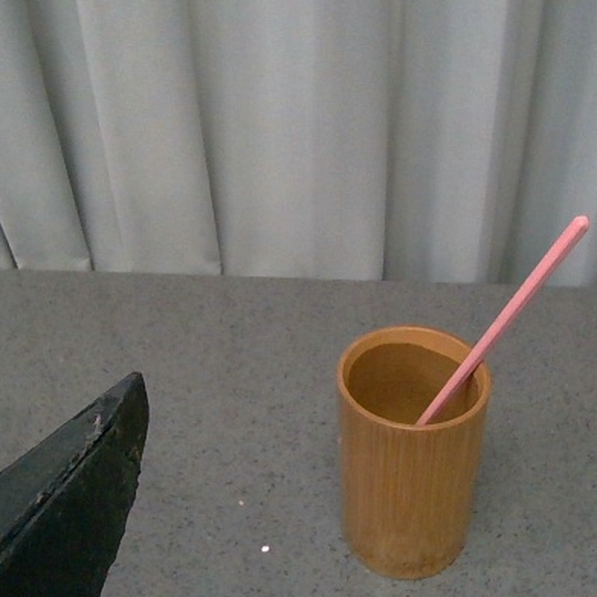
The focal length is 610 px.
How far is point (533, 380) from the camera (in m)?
0.511
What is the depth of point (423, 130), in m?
0.589
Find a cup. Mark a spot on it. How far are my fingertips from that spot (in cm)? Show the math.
Where the fingertips would meet: pixel (384, 389), depth: about 10.0 cm
Cup: pixel (408, 475), depth: about 31.1 cm
Ahead = object depth - fingertip depth = 31.1 - 10.0 = 21.1 cm
Right of the fingertips: about 2.9 cm
Down from the fingertips: about 9.2 cm
Distance = sqrt(ahead^2 + right^2 + down^2) = sqrt(21.1^2 + 2.9^2 + 9.2^2) = 23.2 cm
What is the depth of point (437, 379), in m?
0.367
